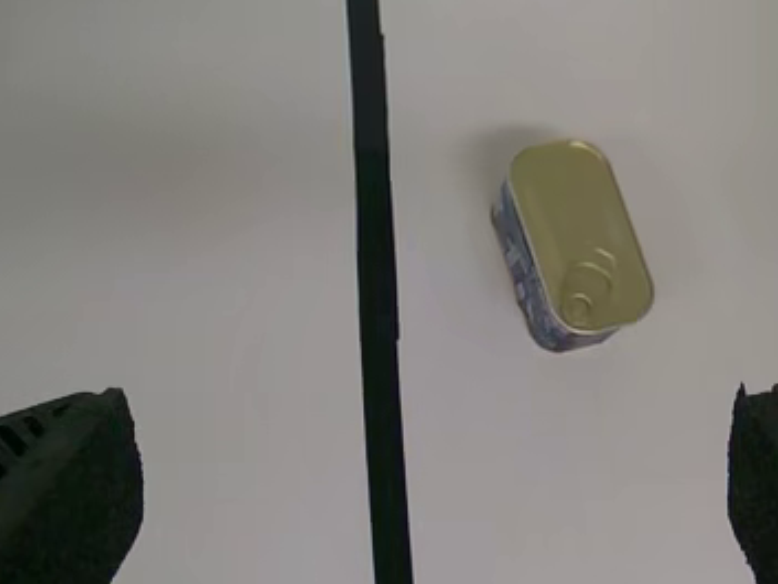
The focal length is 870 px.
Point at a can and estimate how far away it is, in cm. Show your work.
Location: (563, 223)
Endpoints: (536, 145), (601, 342)
Span in the image = √((601 − 536)² + (342 − 145)²) = 207 px
True span ≈ 10.4 cm
Distance = focal length × true span ÷ span in the image = 870 × 10.4 ÷ 207 = 43.7 cm
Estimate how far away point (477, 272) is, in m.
0.460
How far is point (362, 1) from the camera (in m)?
0.487
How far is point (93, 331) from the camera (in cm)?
40.4
